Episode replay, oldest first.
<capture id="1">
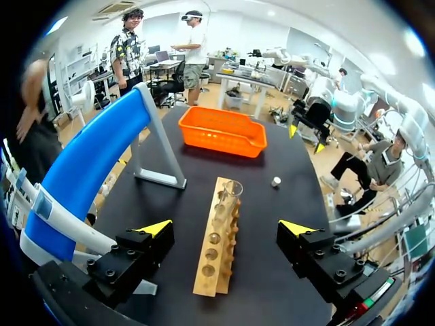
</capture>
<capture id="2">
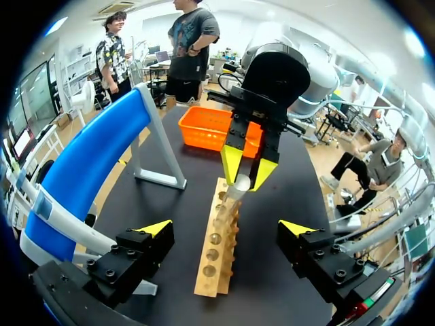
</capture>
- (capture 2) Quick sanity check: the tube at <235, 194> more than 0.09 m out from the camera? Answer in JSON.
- {"value": true}
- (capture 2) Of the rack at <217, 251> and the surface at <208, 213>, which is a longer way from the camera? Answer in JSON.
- {"value": "surface at <208, 213>"}
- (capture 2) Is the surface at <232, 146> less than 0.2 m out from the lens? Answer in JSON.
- {"value": true}
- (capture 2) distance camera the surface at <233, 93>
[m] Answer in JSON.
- {"value_m": 0.149}
